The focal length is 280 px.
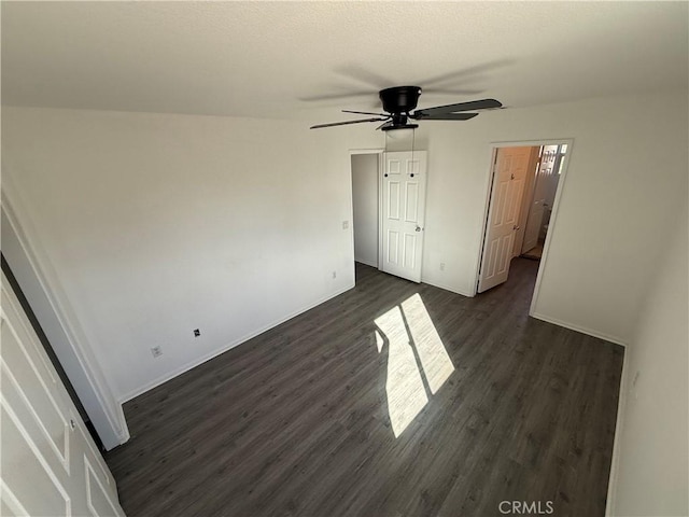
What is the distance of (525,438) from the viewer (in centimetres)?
217

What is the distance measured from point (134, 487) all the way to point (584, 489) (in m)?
3.05

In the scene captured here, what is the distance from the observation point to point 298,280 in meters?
3.83

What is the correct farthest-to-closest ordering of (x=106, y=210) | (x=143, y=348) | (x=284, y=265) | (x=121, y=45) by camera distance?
(x=284, y=265) > (x=143, y=348) > (x=106, y=210) > (x=121, y=45)

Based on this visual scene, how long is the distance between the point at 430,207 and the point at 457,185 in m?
0.51

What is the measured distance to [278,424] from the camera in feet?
7.78

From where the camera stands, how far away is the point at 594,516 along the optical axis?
172cm

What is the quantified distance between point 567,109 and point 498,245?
1.85 m

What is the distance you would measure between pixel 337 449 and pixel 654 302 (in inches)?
111

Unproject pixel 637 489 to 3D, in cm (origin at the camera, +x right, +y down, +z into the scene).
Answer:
(140, 111, 134)

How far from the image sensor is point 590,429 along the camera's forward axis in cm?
222

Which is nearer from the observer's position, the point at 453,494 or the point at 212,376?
the point at 453,494

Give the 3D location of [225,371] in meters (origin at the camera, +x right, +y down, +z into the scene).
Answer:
(-1.26, 1.19, 2.98)

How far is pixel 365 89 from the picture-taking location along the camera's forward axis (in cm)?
179

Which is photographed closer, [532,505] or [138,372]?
[532,505]

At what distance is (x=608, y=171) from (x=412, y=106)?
2.38 metres

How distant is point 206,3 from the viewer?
77 centimetres

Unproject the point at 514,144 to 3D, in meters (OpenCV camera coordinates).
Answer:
(1.97, -1.32, 3.26)

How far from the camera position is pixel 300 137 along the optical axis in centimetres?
330

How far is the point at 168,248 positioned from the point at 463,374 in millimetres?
3110

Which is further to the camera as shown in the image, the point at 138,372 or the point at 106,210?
the point at 138,372

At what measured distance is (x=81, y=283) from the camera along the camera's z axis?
2.25 metres

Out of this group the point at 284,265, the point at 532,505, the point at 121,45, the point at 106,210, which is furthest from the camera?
the point at 284,265
